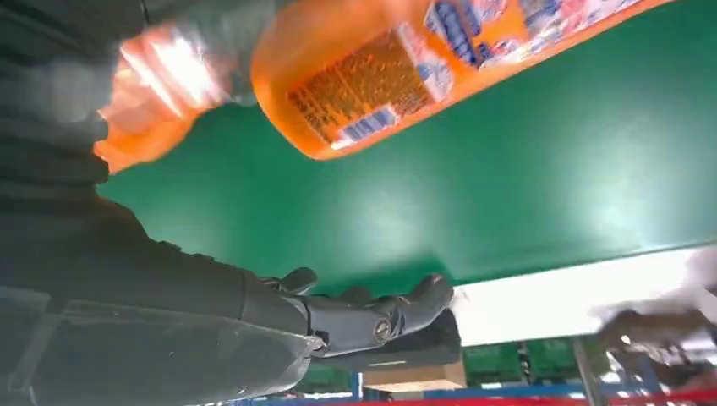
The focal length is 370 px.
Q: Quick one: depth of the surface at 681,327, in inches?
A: approximately 33.1 in
